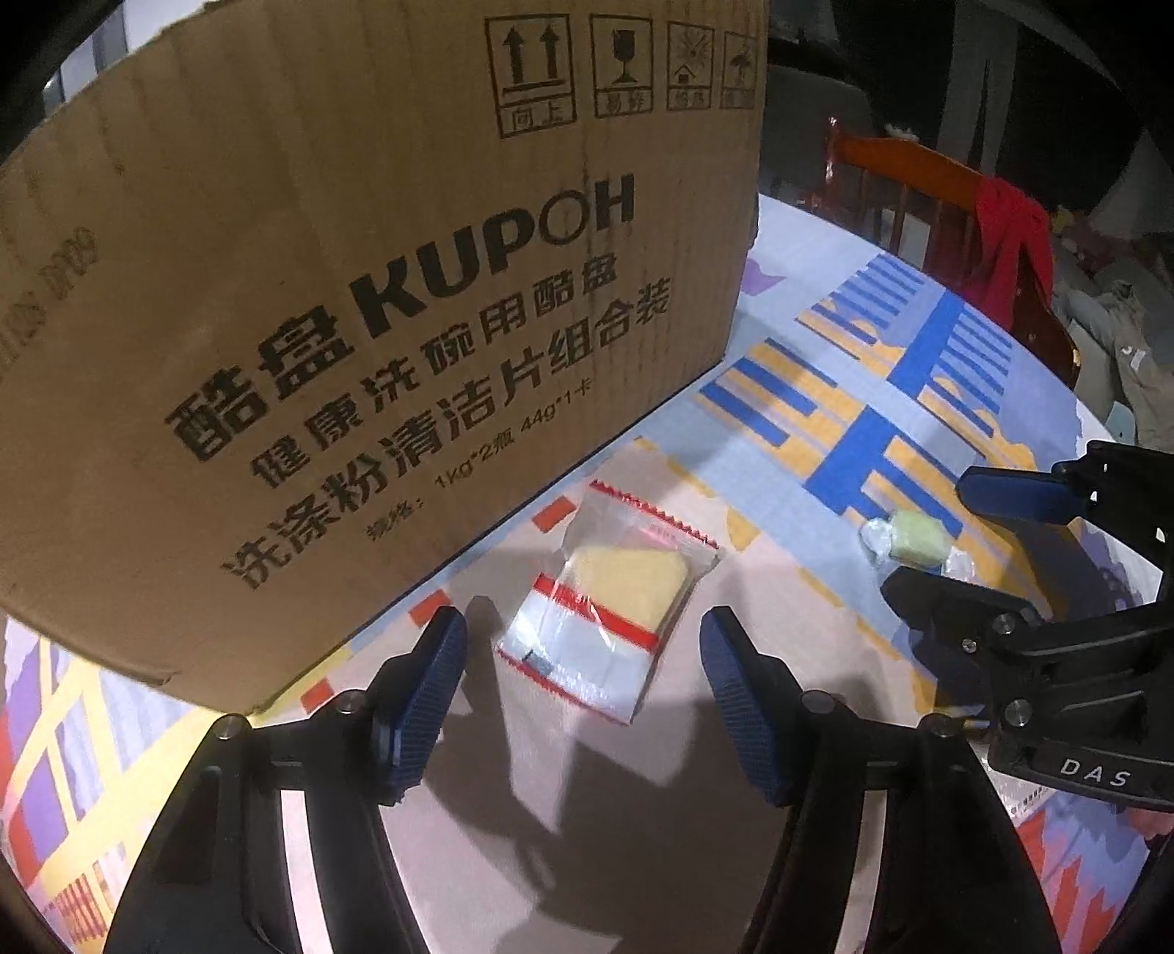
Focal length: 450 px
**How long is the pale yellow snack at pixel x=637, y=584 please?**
3.1 cm

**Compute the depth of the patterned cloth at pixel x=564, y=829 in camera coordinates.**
9.5 cm

